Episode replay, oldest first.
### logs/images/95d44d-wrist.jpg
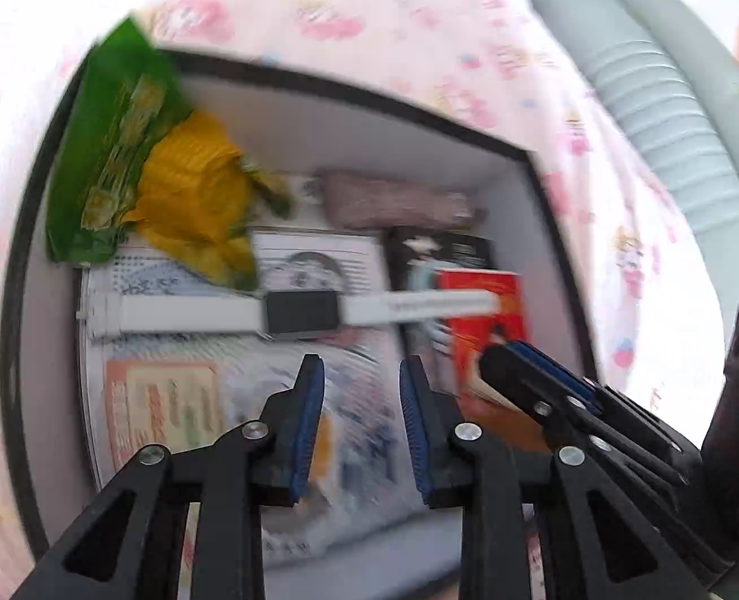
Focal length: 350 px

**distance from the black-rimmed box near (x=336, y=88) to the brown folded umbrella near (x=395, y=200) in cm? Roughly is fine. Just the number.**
9

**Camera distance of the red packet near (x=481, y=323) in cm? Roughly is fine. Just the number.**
22

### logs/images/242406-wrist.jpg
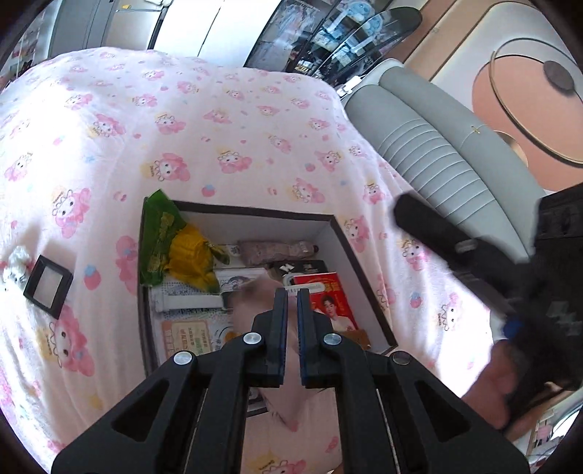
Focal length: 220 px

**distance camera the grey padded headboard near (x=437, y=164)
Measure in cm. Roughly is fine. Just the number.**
72

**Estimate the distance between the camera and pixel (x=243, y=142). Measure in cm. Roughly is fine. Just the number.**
53

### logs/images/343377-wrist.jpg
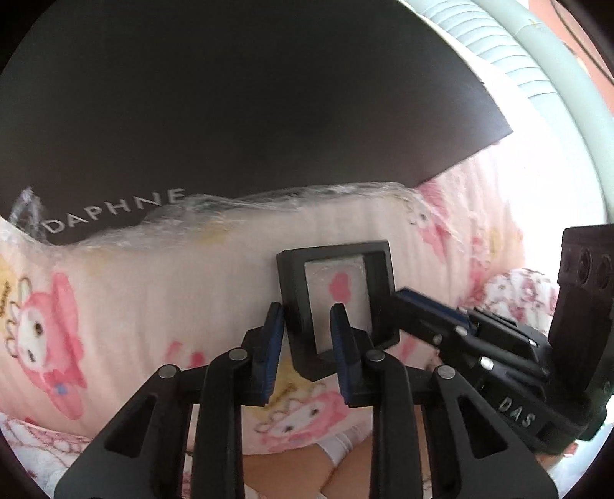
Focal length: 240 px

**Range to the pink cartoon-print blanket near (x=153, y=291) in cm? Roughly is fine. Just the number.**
10

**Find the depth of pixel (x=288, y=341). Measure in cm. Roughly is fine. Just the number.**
12

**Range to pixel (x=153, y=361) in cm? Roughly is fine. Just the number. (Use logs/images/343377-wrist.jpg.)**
9

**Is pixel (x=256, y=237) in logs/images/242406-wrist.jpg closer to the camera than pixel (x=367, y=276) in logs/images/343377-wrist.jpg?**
Nope.

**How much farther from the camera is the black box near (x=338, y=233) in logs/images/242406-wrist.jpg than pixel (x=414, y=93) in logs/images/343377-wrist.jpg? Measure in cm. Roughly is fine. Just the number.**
30

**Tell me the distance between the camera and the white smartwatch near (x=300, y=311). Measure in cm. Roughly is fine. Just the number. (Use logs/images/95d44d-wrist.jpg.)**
17

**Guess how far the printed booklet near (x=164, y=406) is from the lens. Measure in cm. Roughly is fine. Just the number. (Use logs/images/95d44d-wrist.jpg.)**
13

